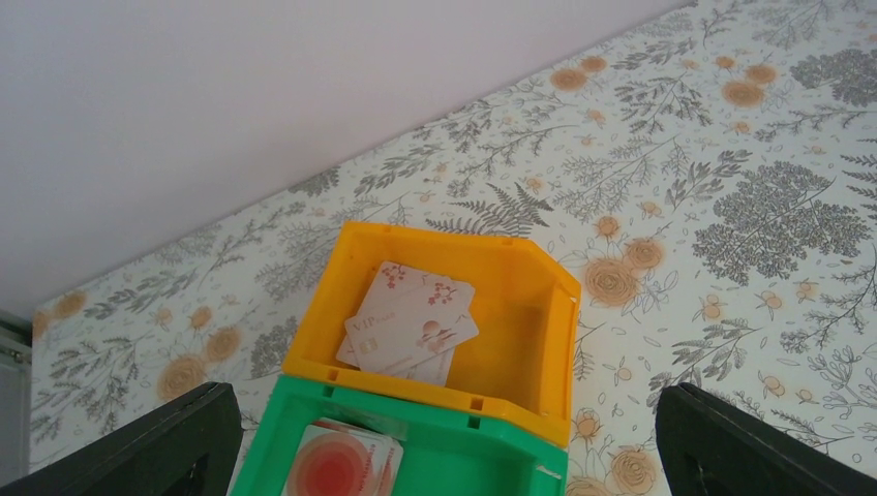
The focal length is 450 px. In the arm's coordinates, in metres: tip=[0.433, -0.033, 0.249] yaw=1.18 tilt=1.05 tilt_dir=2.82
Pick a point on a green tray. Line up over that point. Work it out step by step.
Green tray: at (446, 454)
Where the gripper would land: below the image
Gap right in the image ≈ -0.032 m
Gap up in the image ≈ 0.032 m
Image right, in the arm's axes = (cos(yaw), sin(yaw)) = (cos(1.18), sin(1.18)) = (0.381, 0.925)
Image up, in the arm's axes = (-sin(yaw), cos(yaw)) = (-0.925, 0.381)
Move = gap right × image right + gap up × image up = -0.032 × (0.381, 0.925) + 0.032 × (-0.925, 0.381) = (-0.042, -0.017) m
Goal = tip + move = (0.433, -0.033) + (-0.042, -0.017) = (0.391, -0.050) m
Distance to move = √((-0.042)² + (-0.017)²) = 0.045 m
Lined up before the move (within 0.02 m)? 0.045 ≥ 0.02, so no
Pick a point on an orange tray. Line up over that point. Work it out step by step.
Orange tray: at (510, 377)
Where the gripper would land: below the image
Gap right in the image ≈ 0.017 m
Gap up in the image ≈ 0.085 m
Image right, in the arm's axes = (cos(yaw), sin(yaw)) = (cos(1.18), sin(1.18)) = (0.381, 0.925)
Image up, in the arm's axes = (-sin(yaw), cos(yaw)) = (-0.925, 0.381)
Move = gap right × image right + gap up × image up = 0.017 × (0.381, 0.925) + 0.085 × (-0.925, 0.381) = (-0.072, 0.048) m
Goal = tip + move = (0.433, -0.033) + (-0.072, 0.048) = (0.361, 0.015) m
Distance to move = √((-0.072)² + 0.048²) = 0.087 m
Lined up before the move (within 0.02 m)? 0.087 ≥ 0.02, so no
